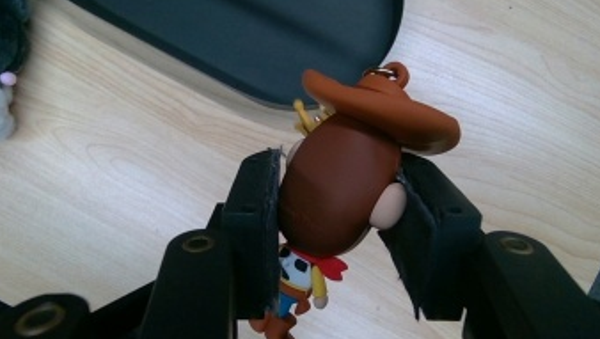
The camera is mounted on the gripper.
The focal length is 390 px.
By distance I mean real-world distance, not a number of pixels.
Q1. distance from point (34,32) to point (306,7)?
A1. Around 8.4 in.

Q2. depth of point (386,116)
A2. Around 3.3 in.

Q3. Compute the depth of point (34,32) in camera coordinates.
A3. Around 11.9 in.

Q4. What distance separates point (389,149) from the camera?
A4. Around 3.6 in.

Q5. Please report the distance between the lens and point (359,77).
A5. Around 11.7 in.

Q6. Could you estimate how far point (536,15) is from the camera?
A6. Around 11.7 in.

